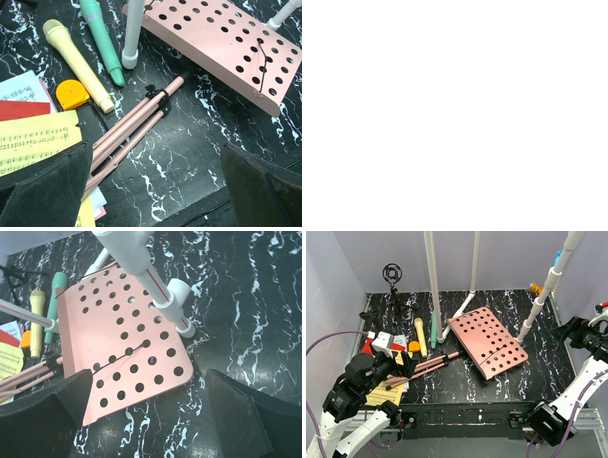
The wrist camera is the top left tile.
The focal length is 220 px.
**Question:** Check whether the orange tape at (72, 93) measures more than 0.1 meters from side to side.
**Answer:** No.

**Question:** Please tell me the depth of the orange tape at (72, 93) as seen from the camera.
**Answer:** That's 17.0 inches.

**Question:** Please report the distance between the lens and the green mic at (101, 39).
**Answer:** Roughly 18.6 inches.

